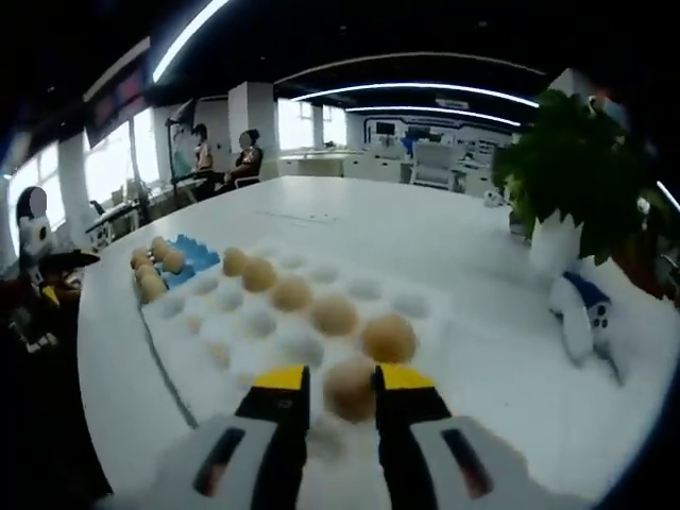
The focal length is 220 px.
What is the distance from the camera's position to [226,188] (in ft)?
6.999

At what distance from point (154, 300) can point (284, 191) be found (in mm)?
734

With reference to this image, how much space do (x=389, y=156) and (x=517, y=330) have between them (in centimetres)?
281.5

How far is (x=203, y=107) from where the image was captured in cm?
331.7

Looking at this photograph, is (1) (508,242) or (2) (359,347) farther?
(1) (508,242)

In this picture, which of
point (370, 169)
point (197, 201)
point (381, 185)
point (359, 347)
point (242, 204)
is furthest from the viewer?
point (370, 169)

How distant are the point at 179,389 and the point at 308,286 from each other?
159 millimetres

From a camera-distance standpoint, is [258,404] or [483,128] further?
[483,128]

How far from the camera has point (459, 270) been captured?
1.051 ft

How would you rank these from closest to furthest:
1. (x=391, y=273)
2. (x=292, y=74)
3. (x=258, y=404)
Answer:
(x=258, y=404)
(x=391, y=273)
(x=292, y=74)

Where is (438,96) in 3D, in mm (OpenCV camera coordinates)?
(2672, -4681, 4549)

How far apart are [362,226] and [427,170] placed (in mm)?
2218

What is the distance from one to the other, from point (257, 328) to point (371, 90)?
6965 mm

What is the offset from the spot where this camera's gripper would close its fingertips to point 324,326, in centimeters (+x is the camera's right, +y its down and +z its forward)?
(-2.7, -0.2, 5.2)

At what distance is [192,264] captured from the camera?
285mm

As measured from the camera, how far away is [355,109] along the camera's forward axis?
6067 mm

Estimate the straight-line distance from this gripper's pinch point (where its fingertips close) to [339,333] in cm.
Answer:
5.0

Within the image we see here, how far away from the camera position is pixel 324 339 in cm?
17.2

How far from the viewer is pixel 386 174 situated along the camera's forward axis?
2541 millimetres

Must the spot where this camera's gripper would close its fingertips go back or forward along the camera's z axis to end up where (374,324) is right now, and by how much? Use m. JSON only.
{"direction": "forward", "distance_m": 0.038}

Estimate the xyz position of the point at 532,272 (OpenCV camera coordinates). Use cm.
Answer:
(35.1, 1.8, 30.3)

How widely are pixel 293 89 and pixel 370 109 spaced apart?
276.0 cm

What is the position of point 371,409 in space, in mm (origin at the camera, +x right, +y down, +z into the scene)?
(15, 77, 98)

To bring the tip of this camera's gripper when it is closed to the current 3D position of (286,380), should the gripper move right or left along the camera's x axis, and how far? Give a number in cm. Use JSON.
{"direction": "left", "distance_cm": 3.7}

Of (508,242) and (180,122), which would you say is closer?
(508,242)

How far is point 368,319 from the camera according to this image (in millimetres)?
191

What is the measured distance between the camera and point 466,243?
1.335 ft
